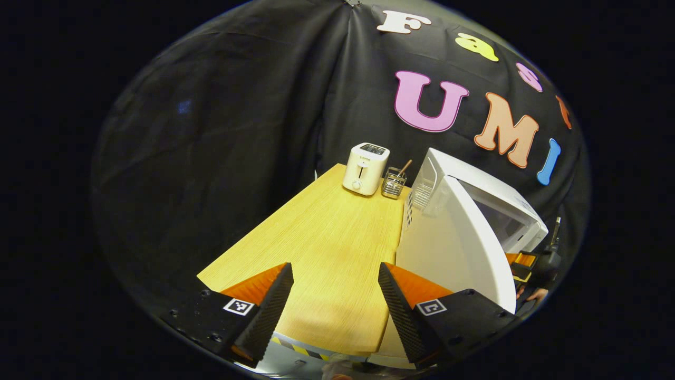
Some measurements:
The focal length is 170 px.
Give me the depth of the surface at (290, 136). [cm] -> 62.0 cm
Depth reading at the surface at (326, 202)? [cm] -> 50.7 cm
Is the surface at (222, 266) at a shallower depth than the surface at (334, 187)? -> yes
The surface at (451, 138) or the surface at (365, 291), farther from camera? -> the surface at (451, 138)
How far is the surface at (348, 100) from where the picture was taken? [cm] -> 66.4 cm
